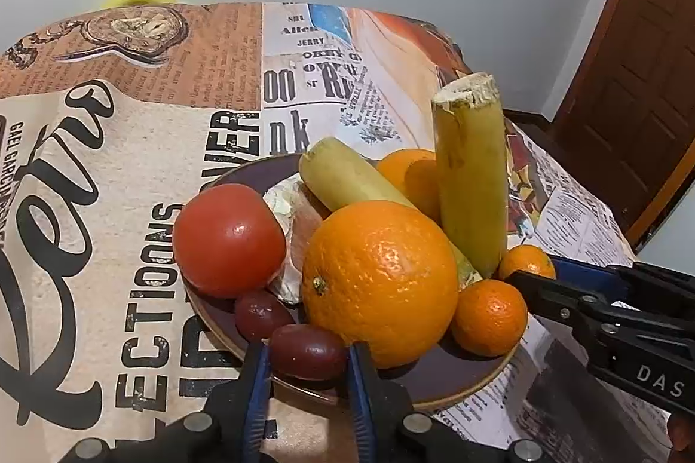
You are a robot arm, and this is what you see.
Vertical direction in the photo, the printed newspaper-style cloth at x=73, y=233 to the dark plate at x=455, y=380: down.
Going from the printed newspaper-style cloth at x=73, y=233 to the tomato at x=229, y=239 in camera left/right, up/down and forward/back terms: 11.0 centimetres to the right, 0.8 centimetres down and 4.8 centimetres back.
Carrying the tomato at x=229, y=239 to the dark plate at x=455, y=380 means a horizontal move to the right in the frame.
